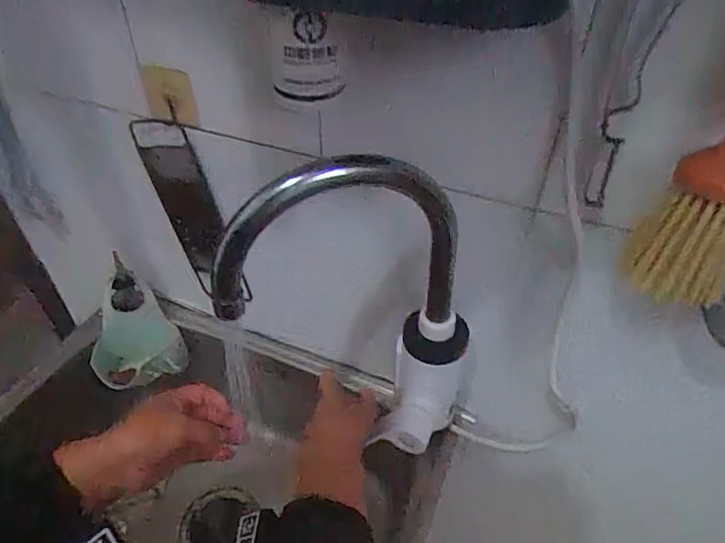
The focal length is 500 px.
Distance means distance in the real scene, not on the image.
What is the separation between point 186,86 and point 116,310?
0.38m

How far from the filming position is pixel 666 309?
361mm

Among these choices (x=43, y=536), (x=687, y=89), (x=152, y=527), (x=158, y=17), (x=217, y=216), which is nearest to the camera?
(x=687, y=89)

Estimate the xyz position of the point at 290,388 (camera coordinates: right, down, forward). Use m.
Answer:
(-0.103, 0.168, 0.718)

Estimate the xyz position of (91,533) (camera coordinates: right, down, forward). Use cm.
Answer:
(-20.9, 20.2, 38.6)

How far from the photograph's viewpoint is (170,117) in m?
0.56

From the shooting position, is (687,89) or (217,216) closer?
(687,89)

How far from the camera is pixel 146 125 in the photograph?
0.57 metres

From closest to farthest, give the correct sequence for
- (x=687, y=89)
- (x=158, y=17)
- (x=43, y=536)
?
(x=687, y=89)
(x=43, y=536)
(x=158, y=17)

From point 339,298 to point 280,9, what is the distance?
361 mm

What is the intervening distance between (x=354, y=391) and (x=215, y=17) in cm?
47.3

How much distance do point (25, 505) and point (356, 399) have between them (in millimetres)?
393

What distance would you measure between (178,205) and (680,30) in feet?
1.73

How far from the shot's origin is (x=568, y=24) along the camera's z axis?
29.1 cm

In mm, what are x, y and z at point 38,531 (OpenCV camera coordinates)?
(-242, 194, 375)

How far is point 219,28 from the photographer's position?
406 mm

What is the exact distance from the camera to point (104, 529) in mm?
388

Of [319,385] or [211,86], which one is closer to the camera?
[211,86]

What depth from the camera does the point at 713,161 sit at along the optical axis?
12.06 inches

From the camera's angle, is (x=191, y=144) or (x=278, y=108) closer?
(x=278, y=108)

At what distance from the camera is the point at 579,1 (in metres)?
0.29

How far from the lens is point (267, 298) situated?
0.66 meters

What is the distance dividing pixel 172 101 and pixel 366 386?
0.42 meters
